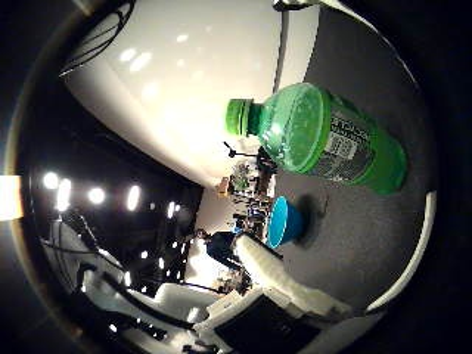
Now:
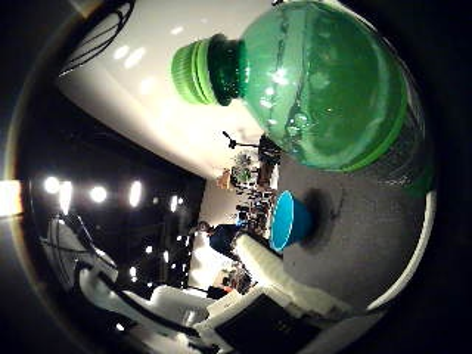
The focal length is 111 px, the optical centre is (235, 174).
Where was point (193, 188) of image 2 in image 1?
[191, 195]
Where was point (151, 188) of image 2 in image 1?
[149, 192]
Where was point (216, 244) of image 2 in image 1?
[213, 250]
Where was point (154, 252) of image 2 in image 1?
[149, 258]
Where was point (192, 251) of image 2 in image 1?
[187, 258]
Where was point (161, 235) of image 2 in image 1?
[157, 240]
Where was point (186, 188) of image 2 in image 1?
[183, 194]
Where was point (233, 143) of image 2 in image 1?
[233, 153]
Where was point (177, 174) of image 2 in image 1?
[175, 181]
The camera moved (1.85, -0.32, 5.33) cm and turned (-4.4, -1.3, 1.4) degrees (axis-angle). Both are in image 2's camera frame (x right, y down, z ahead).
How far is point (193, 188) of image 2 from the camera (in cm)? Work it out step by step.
Same point in image 1: (191, 195)
Lens distortion: small
Without the rotation = (191, 195) rotated by (4.4, 1.3, -1.4) degrees = (195, 187)
Shift in x = 195 − 193 = 2 px, too small to triangulate
Depth ≈ 555.7 cm
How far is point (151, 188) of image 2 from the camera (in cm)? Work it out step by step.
Same point in image 1: (149, 192)
Lens distortion: too large to triangulate
Depth ≈ 322.7 cm
